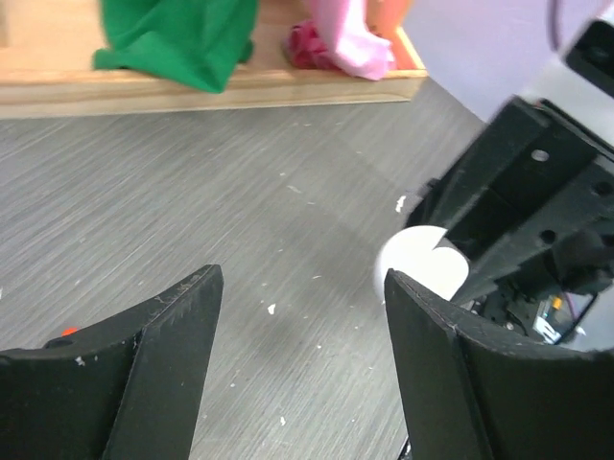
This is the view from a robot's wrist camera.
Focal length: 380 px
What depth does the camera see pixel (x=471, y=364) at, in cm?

7.2 centimetres

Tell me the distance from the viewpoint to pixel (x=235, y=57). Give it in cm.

38.9 centimetres

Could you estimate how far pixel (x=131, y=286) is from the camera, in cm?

35.7 centimetres

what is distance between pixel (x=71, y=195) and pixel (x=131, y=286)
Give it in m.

0.113 metres

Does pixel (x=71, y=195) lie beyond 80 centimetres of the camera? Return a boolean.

false

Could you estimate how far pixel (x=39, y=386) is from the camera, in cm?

5.0 centimetres

